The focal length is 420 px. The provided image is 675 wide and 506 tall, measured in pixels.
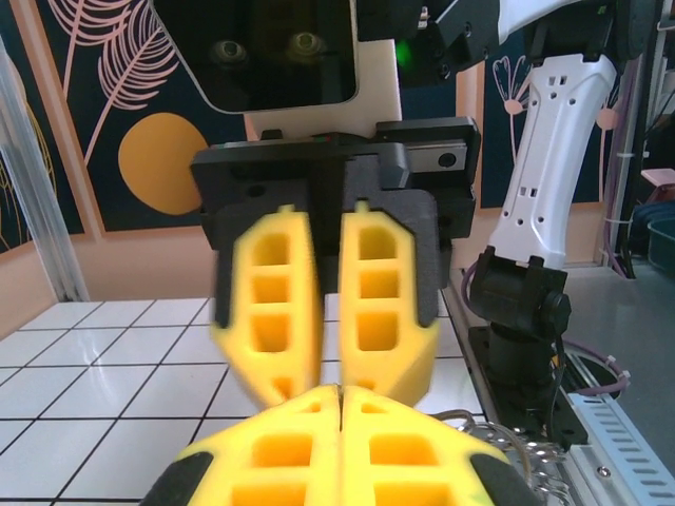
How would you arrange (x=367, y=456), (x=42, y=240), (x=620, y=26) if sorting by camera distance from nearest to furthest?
(x=367, y=456)
(x=620, y=26)
(x=42, y=240)

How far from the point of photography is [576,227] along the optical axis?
28.36 inches

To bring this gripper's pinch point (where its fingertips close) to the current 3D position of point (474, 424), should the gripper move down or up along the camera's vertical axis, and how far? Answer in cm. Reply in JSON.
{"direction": "down", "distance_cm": 12.9}

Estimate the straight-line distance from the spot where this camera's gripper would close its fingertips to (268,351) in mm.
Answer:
32

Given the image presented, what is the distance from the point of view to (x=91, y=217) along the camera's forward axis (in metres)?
0.79

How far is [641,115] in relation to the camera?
61.7cm

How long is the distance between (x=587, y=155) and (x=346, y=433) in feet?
2.48

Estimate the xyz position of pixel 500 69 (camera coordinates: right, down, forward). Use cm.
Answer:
(25.5, -28.8, 63.9)

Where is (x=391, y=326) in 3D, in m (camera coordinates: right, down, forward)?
(0.015, 0.019, 0.109)

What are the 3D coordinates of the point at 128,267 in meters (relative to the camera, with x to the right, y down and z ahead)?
(-0.409, 0.024, 0.819)

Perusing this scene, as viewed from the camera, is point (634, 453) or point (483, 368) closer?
point (634, 453)

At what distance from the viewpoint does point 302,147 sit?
13.6 centimetres

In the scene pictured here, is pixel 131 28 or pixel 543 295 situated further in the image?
pixel 131 28

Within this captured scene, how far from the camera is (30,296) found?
2.488 feet

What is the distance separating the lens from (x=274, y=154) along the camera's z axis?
0.438ft

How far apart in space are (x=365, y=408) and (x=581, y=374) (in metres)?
0.48

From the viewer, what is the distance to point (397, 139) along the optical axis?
0.14 meters

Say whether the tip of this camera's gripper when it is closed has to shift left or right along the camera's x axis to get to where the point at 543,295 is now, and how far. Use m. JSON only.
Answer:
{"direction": "right", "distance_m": 0.191}

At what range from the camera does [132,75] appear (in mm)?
693

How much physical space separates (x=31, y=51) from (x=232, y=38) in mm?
814

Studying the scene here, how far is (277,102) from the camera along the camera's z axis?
122 mm

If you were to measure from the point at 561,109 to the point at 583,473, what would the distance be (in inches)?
12.53

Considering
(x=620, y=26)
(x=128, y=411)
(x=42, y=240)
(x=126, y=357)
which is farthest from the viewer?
(x=42, y=240)

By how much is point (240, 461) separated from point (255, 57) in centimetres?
9.2

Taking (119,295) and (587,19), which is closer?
(587,19)

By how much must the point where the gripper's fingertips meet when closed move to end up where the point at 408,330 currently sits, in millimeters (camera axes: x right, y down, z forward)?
(17, -15, 11)

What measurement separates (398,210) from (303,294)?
0.04 meters
